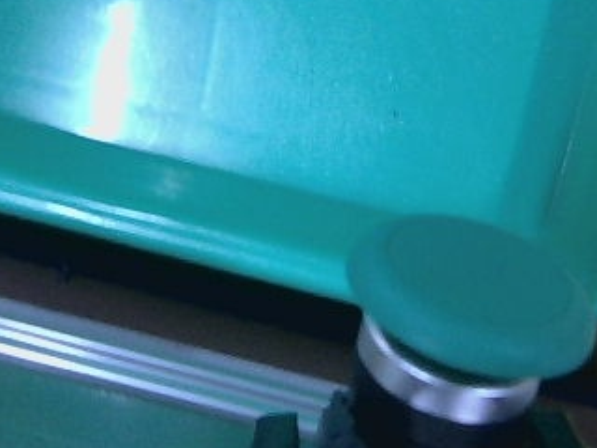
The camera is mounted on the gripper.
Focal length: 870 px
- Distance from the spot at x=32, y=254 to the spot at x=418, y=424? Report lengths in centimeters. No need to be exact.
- 18 centimeters.
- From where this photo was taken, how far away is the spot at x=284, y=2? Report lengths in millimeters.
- 243 millimeters.
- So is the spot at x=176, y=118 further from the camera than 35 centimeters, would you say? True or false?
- False.
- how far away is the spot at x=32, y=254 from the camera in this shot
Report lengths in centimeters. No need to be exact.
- 28 centimeters.
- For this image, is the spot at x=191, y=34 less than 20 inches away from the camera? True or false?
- True.
